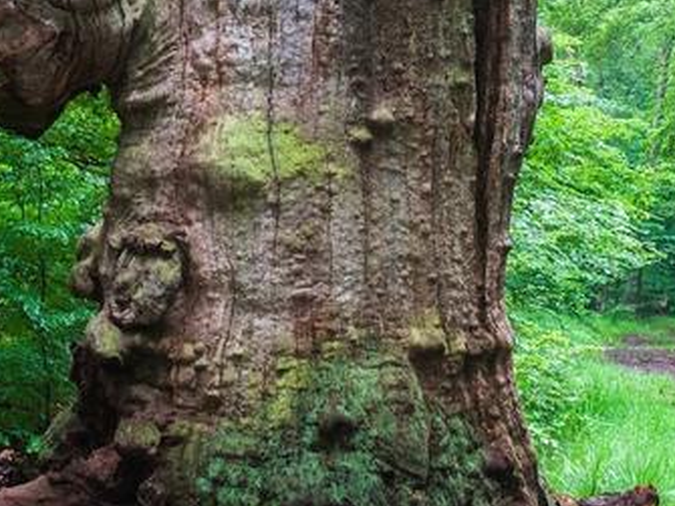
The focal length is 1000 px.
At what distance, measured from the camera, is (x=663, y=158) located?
22.7 m

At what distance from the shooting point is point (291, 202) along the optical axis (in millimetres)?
3441

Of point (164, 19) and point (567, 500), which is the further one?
point (567, 500)

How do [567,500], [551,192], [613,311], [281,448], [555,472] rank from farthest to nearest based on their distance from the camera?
[613,311] > [551,192] > [555,472] > [567,500] > [281,448]

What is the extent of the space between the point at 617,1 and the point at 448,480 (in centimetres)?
2096

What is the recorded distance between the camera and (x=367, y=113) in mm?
3614

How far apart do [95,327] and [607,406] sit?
9.14 m

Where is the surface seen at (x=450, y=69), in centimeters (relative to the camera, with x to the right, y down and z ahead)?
(42, -69, 375)

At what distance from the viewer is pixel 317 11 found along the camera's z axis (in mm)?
3560

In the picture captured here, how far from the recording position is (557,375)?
10.3 metres

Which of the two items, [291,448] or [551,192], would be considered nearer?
[291,448]

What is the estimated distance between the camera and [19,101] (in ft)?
11.0

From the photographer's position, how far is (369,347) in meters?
3.47

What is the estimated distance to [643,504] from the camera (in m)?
5.34

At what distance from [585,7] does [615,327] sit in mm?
9695

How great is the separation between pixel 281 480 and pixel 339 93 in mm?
1346

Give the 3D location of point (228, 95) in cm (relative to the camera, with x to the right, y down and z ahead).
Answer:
(-38, -55, 346)

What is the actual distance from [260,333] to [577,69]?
53.4ft

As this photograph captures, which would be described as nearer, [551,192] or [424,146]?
[424,146]

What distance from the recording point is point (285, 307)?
11.2 ft

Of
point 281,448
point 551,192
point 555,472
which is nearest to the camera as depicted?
point 281,448

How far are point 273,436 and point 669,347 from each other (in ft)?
72.6

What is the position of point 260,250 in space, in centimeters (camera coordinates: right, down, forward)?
(-26, -1, 341)
